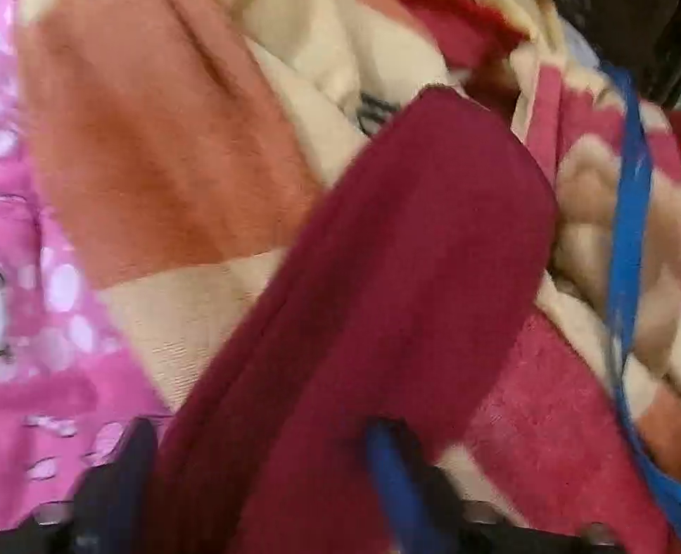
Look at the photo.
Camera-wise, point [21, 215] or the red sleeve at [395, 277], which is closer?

The red sleeve at [395, 277]

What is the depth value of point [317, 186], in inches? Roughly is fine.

4 in

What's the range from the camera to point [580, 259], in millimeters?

149 mm

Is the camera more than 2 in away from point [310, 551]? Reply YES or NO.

YES

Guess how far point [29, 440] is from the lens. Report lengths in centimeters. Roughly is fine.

12 cm

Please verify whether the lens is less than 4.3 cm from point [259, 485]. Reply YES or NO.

NO

